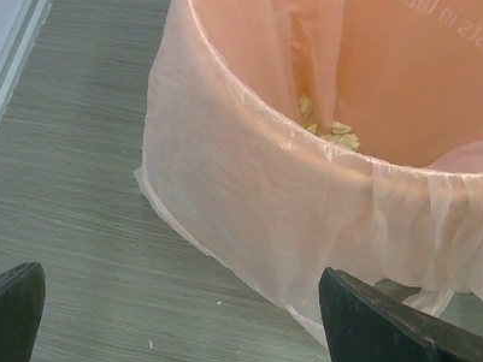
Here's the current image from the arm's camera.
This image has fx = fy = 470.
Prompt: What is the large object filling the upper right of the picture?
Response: A bin with a plastic liner

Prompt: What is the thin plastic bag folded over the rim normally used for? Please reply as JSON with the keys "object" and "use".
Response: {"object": "plastic bin liner", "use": "holding rubbish and keeping the bin clean"}

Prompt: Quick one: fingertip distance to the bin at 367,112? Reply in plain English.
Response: Right now, the bin at 367,112 is 0.306 m from the gripper tips.

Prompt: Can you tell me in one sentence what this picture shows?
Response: A bin lined with a thin, pale pinkish-orange plastic bag stands on a grey wood-look floor, with a few yellowish scraps inside it and dark gripper fingers at the bottom edge of the view.

